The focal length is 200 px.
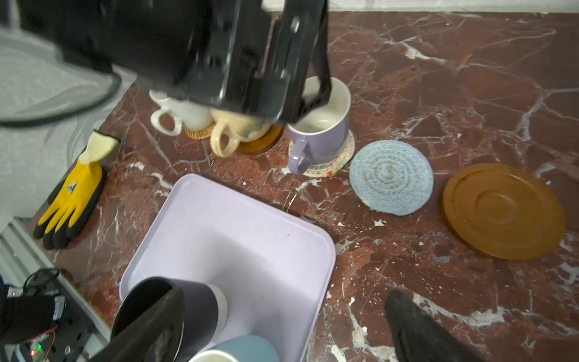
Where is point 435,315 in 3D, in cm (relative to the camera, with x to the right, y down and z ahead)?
(17.2, 13.8, 22.7)

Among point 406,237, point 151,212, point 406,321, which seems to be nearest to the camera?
point 406,321

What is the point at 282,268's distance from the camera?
0.941 ft

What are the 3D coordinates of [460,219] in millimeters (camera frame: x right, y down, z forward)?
(215, 41, 245)

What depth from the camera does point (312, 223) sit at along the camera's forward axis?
300 mm

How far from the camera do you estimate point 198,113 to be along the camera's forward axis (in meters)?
0.379

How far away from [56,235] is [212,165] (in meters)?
0.341

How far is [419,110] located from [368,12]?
9.99 inches

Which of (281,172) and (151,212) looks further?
(151,212)

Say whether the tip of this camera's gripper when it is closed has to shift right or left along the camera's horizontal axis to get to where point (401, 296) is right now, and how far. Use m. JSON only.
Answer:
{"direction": "right", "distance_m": 0.049}

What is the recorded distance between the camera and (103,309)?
0.343m

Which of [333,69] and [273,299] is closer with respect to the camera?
[273,299]

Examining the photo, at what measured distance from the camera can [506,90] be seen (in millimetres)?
294

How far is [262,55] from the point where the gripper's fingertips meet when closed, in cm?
11.1

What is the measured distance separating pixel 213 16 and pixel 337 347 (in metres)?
0.309

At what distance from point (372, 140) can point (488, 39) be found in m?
0.245

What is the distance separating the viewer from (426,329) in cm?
6.9

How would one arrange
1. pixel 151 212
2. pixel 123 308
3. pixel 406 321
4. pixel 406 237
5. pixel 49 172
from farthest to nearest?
pixel 49 172
pixel 151 212
pixel 406 237
pixel 123 308
pixel 406 321

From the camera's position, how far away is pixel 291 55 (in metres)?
0.098

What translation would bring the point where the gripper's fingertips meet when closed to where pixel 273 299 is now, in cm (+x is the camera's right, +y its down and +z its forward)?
(-1.3, 9.6, 18.0)

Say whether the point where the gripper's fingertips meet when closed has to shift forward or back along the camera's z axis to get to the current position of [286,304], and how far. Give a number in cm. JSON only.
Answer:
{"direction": "forward", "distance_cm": 17.3}

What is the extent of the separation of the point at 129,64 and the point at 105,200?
1.552ft

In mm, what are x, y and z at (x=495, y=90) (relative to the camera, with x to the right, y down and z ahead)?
(313, -126, 298)

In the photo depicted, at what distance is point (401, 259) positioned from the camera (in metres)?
0.255

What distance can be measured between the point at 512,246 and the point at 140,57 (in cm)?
36.2

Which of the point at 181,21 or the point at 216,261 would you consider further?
the point at 216,261

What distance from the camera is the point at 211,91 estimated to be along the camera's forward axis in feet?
0.322
